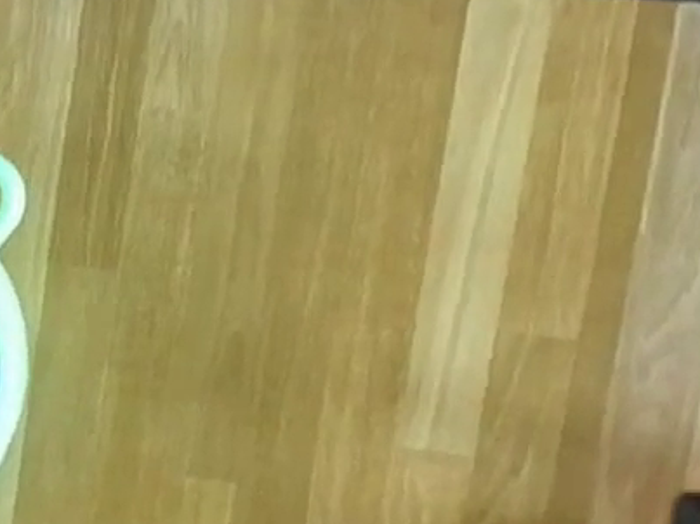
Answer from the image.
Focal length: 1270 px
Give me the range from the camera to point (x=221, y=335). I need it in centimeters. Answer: ~47.3 cm
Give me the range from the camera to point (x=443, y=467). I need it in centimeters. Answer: ~47.1 cm
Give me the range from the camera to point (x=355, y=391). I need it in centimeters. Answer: ~47.2 cm
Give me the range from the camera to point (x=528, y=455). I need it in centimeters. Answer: ~47.1 cm
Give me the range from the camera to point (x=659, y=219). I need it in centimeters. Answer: ~47.3 cm
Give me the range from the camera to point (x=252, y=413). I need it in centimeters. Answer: ~47.2 cm
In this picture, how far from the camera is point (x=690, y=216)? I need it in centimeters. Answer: ~47.3 cm
